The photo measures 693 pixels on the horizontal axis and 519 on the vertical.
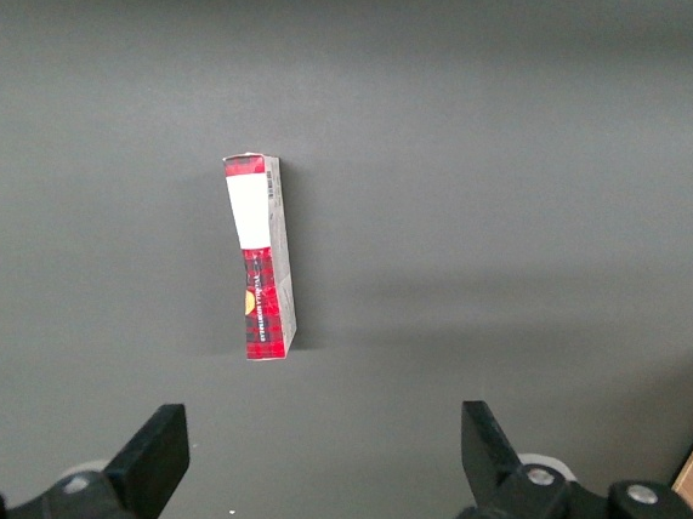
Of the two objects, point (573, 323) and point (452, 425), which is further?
point (452, 425)

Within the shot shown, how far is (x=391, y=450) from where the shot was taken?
1.924 ft

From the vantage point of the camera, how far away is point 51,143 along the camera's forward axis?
509 millimetres

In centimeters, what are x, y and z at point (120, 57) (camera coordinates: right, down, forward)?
(-23.5, -21.0, 49.0)

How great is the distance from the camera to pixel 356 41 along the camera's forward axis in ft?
1.58

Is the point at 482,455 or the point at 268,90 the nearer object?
the point at 482,455

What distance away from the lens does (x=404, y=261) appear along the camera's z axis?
533 millimetres

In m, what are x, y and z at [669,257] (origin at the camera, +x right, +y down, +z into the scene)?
(0.370, -0.002, 0.529)

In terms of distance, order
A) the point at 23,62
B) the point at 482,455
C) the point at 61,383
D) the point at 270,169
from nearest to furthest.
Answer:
the point at 482,455, the point at 270,169, the point at 23,62, the point at 61,383

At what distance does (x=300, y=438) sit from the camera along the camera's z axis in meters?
0.58

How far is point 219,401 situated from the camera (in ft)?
1.88

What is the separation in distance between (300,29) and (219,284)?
0.949ft

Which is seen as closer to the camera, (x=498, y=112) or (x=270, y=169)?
(x=270, y=169)

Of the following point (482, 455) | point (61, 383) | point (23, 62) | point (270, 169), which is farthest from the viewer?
point (61, 383)

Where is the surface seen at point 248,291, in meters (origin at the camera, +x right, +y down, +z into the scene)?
(-0.103, 0.034, 0.496)

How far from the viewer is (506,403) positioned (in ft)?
1.90

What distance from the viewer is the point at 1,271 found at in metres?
0.54

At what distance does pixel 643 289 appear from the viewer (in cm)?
53.6

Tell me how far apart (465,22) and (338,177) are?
0.675 feet

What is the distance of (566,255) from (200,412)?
477mm

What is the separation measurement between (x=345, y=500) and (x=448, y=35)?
1.851 ft

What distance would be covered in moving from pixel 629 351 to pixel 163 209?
1.854ft

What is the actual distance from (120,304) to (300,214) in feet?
0.77
